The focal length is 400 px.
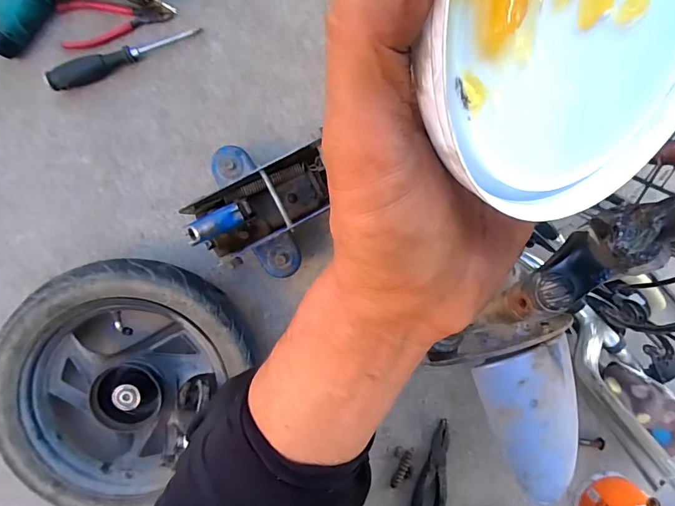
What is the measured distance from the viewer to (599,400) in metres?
0.430

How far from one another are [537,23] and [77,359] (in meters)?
0.648

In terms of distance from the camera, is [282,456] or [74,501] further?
[74,501]

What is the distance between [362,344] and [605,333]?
52.1cm

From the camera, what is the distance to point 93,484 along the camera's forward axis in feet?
1.780

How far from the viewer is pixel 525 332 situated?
362 millimetres

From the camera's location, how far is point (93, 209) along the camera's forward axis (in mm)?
601

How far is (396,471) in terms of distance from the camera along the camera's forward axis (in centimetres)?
62.3

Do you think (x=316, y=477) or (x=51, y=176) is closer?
(x=316, y=477)

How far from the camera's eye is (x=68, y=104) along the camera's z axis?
590 mm

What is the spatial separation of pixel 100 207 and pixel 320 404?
22.00 inches

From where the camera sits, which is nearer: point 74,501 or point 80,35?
point 74,501

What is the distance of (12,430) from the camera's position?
20.82 inches

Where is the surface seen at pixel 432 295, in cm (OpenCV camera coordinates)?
(3.2, 1.4, 13.4)

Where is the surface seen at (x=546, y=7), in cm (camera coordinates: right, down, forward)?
(5.5, -6.4, 10.3)

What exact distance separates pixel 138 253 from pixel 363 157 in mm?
577

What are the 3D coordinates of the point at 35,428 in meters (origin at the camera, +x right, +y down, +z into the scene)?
(-0.388, 0.227, 0.545)

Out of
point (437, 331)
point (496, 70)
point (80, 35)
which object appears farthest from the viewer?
point (80, 35)

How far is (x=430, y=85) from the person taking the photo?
10.0 centimetres

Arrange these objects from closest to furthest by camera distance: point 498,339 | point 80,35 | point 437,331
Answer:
point 437,331, point 498,339, point 80,35

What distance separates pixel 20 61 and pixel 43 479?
563 millimetres

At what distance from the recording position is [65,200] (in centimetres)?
61.7

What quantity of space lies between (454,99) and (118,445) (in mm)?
640
